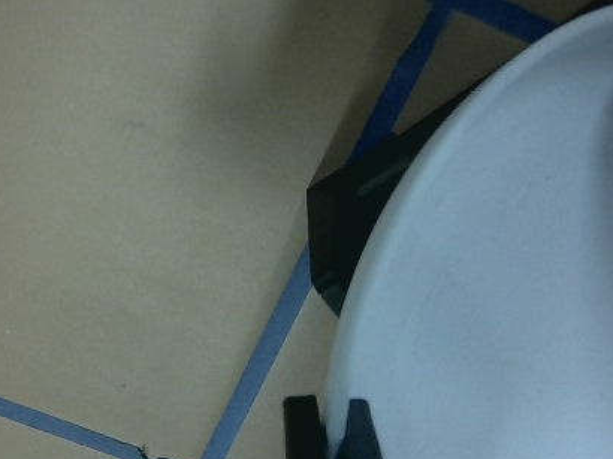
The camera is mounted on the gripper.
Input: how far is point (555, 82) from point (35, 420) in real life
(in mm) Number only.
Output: 253
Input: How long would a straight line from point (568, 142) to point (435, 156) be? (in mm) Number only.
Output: 61
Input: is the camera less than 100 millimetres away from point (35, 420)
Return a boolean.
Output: false
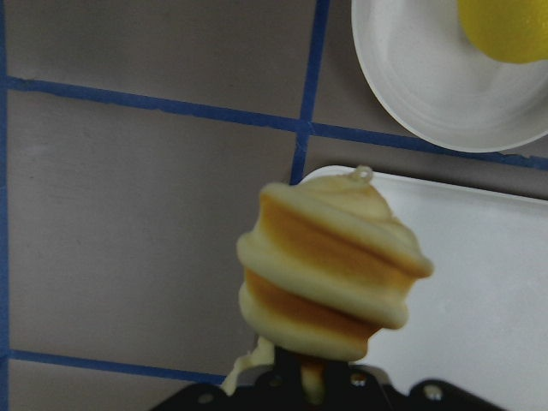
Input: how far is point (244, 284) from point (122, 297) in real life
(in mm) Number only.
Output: 250
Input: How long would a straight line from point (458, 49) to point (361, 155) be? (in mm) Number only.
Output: 106
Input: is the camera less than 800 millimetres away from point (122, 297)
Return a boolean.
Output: true
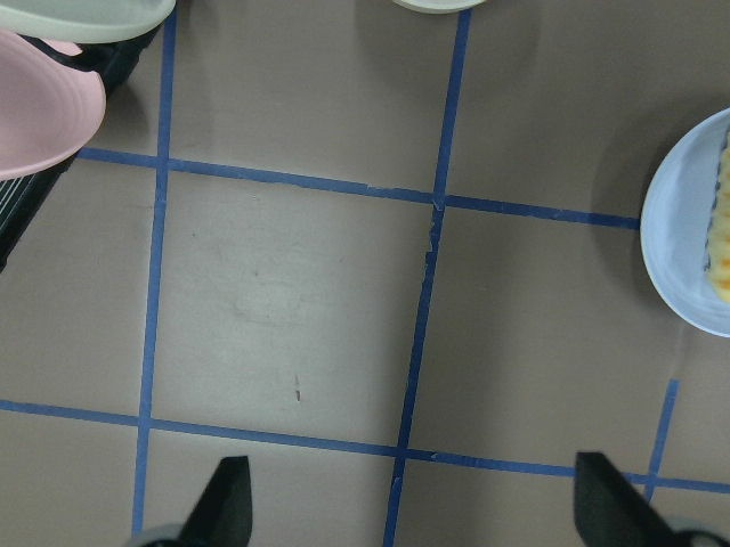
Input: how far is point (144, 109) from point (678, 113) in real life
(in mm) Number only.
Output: 454
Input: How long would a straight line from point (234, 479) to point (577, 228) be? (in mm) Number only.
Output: 410
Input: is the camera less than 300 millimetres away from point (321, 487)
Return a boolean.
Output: false
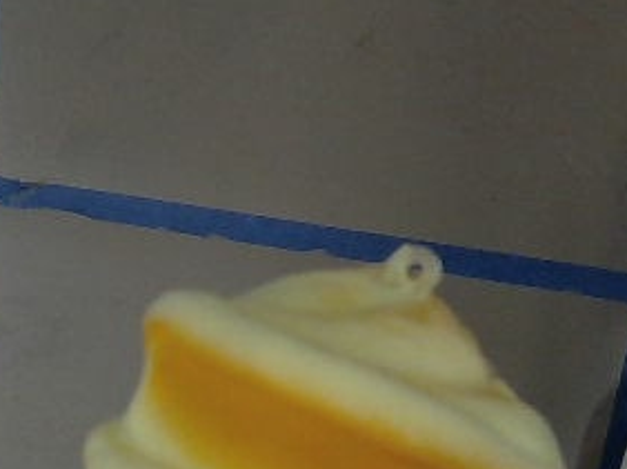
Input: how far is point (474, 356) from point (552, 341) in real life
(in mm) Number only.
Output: 225
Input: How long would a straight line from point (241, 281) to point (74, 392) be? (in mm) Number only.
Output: 71
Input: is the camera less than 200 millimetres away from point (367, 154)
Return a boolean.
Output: false
